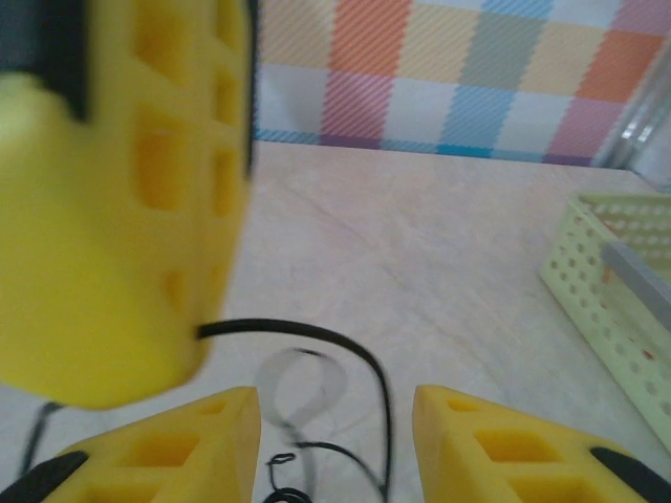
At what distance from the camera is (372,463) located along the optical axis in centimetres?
22.8

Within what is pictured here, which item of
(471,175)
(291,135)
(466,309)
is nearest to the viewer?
(466,309)

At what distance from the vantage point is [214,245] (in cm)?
5.9

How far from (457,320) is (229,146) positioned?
0.288 metres

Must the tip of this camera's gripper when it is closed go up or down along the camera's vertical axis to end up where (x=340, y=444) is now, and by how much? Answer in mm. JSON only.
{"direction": "down", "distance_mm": 74}

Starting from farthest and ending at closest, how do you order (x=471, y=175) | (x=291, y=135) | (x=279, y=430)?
(x=291, y=135) → (x=471, y=175) → (x=279, y=430)

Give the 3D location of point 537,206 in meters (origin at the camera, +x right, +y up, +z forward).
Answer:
(0.237, 0.053, 0.469)

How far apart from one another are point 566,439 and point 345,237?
1.048 feet

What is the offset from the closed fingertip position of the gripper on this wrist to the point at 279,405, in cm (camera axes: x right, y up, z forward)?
(-3.2, -5.6, 15.4)

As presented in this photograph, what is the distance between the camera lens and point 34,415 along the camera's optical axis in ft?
0.730

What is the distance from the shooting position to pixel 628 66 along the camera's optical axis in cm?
55.2

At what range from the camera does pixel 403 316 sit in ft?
1.030

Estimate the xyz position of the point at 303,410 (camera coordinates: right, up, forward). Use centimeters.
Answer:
(-1.6, -9.4, 24.7)

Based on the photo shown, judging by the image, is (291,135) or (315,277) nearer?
(315,277)

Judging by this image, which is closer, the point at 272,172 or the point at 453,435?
the point at 453,435

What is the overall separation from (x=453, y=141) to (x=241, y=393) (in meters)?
0.586

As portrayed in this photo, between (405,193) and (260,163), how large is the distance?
6.48 inches

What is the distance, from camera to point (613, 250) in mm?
273

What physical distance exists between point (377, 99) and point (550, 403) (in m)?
0.421

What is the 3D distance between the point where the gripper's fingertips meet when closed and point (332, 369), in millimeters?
183

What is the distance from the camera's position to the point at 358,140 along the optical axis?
1.919 feet

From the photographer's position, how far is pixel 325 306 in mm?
312

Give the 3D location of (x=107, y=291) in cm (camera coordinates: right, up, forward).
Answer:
(-2.1, -0.4, 3.9)

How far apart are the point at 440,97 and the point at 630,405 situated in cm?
42.2

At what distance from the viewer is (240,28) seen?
0.067 metres

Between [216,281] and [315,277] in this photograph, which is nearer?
[216,281]

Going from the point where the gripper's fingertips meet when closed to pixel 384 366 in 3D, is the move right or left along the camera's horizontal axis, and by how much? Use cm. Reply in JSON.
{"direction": "right", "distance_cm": 3.5}
